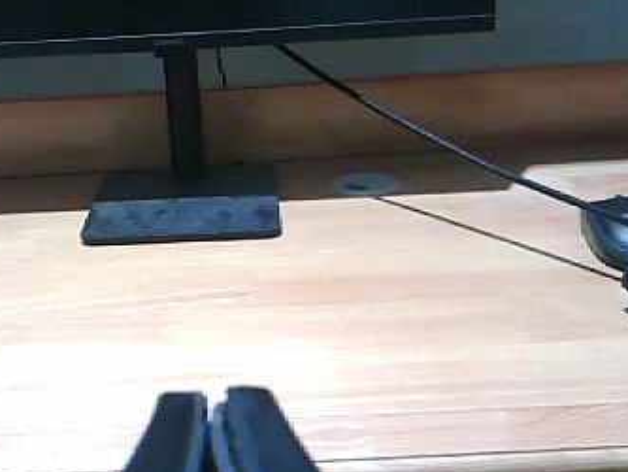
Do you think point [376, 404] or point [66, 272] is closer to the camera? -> point [376, 404]
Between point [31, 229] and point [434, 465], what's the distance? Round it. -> 18 in
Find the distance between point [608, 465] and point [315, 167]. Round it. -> 20 in
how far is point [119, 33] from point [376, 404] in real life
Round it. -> 16 in
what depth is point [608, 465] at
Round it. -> 20 in
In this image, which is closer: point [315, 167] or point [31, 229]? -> point [31, 229]
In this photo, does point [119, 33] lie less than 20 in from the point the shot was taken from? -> no
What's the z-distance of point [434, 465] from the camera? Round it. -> 20 in
